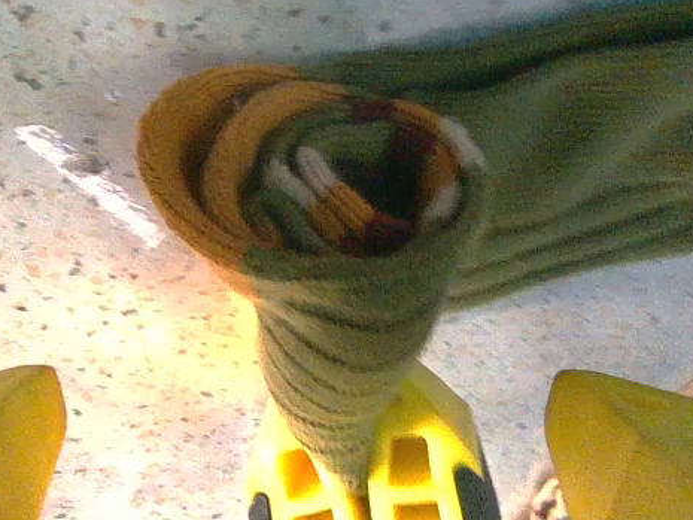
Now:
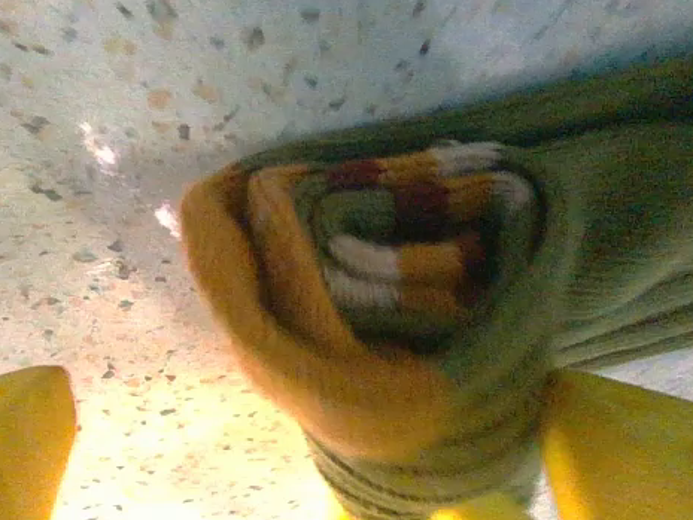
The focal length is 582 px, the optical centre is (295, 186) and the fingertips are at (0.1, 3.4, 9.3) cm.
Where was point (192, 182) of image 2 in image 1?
[162, 79]
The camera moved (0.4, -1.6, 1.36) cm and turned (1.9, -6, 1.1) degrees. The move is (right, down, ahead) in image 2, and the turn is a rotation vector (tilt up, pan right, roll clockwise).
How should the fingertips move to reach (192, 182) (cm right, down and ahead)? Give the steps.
Match in image 1: (162, 79)
Lens distortion: small
Without the rotation = (162, 79) rotated by (-1.9, 6, -1.1) degrees = (224, 103)
Parallax in y = 103 - 182 = -79 px
Pixels from centre = 103 - 186 = -83 px
Depth = (focal length · move down - pixels from centre · move ahead) / parallax = (582 · (-1.6) - (-83) · 1.36) / (-79) = (-931.2 - (-112.88)) / (-79) = -818.32 / (-79) = 10.4 cm
Right of the camera = (x - centre x) · depth / focal length = (192 - 295) · 10.4 / 582 = -1.8 cm
Down from the camera = (y - centre y) · depth / focal length = (182 - 186) · 10.4 / 582 = -0.1 cm
From the fingertips = (right, down, depth) - fingertips = (-1.8, -0.1, 10.4) - (0.1, 3.4, 9.3) = (-1.9, -3.5, 1.1) cm
If I closed now, would that point be between the fingertips? no
